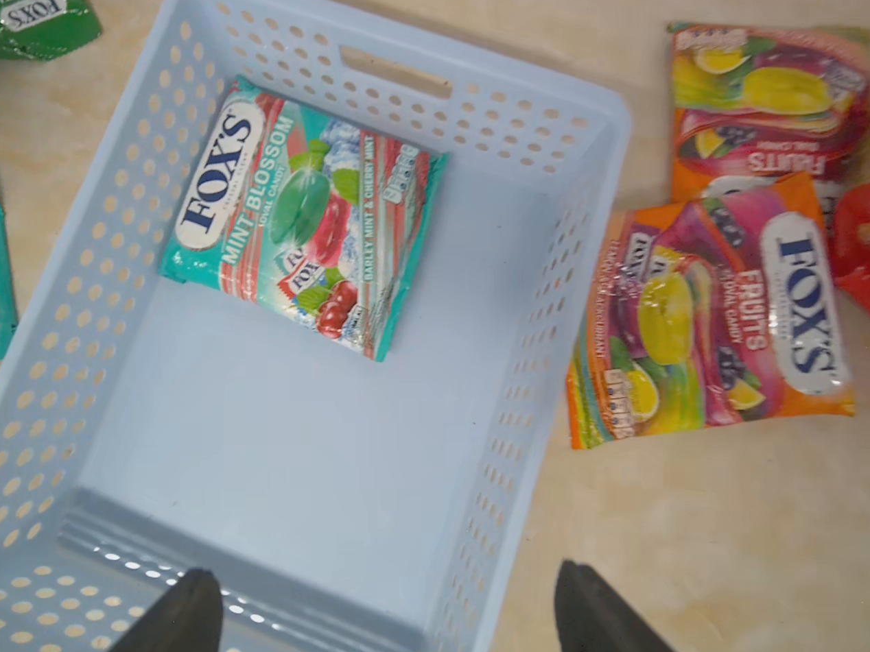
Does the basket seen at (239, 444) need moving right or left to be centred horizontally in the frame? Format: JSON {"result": "right"}
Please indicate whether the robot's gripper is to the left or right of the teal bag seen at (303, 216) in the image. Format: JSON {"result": "right"}
